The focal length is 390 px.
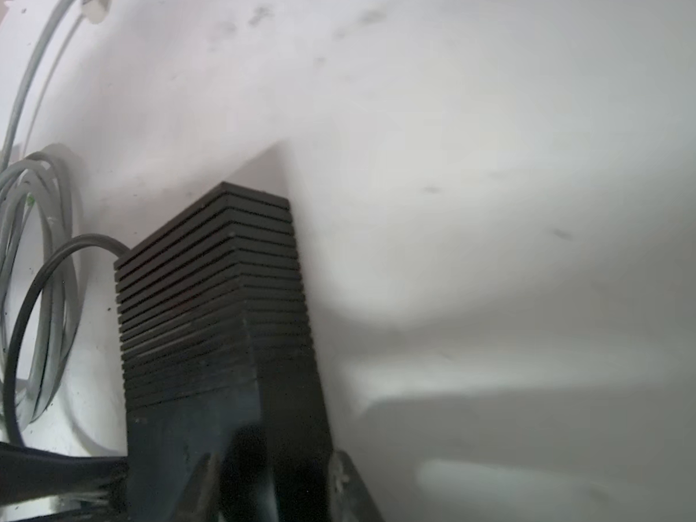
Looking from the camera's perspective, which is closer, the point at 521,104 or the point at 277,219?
the point at 521,104

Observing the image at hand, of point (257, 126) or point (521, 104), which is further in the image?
point (257, 126)

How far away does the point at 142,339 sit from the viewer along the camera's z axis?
11.6cm

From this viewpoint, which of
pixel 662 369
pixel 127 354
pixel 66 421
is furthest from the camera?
pixel 66 421

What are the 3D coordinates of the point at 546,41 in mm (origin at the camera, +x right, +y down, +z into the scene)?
(40, -43, 89)

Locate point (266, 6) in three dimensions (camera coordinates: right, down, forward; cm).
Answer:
(-3.1, -8.8, 13.8)

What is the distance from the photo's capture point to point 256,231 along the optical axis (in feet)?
0.347

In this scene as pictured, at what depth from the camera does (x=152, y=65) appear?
0.182m

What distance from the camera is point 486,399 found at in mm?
90

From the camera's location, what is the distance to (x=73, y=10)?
0.854ft

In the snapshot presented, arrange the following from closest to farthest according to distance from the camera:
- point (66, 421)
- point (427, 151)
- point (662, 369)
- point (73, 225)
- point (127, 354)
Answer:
point (662, 369)
point (427, 151)
point (127, 354)
point (66, 421)
point (73, 225)

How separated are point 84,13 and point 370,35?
0.766ft

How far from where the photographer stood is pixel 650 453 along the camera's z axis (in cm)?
7.6

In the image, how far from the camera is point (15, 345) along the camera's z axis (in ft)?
0.597

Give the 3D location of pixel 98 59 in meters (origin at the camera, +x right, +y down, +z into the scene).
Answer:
(-0.163, -0.124, 0.224)

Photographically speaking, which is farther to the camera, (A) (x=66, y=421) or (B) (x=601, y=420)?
(A) (x=66, y=421)

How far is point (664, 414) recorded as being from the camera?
0.076 m

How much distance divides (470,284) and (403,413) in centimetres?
3.3

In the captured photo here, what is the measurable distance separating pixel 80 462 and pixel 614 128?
0.176 meters

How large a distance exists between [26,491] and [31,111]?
0.330m

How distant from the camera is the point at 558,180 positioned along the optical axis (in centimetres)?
8.6

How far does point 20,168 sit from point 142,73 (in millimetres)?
148

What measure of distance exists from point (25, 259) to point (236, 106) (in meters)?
0.258
